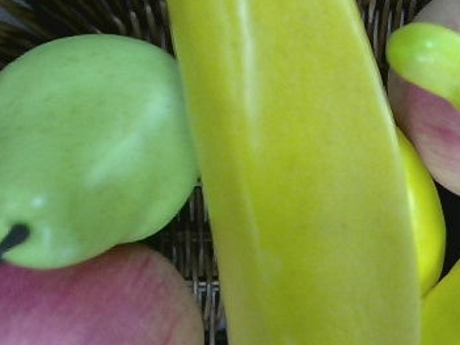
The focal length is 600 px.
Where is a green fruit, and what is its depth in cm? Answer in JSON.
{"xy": [42, 165], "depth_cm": 16.0}
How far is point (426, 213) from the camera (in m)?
0.180
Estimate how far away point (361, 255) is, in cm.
10.7
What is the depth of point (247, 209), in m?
0.109
